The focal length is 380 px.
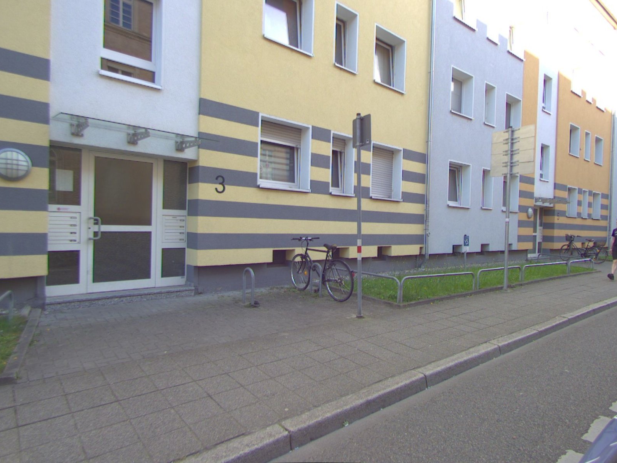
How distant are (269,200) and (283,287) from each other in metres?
1.67

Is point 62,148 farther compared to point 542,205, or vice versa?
point 542,205

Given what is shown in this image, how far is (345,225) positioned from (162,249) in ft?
13.2

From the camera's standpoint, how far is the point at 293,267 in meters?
7.81

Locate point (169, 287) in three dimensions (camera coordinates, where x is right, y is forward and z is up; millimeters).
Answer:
(-2327, 6487, -906)

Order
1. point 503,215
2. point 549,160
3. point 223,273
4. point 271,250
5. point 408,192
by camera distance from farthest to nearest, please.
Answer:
point 549,160 → point 503,215 → point 408,192 → point 271,250 → point 223,273

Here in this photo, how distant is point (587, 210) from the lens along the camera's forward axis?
18.7 meters

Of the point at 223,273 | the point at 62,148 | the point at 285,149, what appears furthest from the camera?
the point at 285,149

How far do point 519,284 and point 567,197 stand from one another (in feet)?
34.7

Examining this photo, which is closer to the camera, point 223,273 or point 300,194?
point 223,273

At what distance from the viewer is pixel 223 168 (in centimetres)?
680

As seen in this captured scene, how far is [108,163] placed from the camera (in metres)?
7.45

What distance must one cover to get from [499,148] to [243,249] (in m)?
6.20

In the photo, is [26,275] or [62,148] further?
[62,148]

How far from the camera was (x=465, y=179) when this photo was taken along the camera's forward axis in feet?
40.8

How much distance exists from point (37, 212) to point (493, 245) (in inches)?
503

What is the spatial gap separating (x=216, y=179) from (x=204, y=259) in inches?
53.4

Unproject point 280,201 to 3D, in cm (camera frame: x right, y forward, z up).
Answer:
(-55, 768, 58)

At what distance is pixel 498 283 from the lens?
869cm

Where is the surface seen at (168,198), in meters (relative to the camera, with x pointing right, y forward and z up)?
(-2.41, 6.67, 0.55)

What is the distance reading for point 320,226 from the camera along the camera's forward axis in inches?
329

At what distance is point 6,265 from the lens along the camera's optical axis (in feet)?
16.3

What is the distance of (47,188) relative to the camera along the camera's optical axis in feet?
18.3
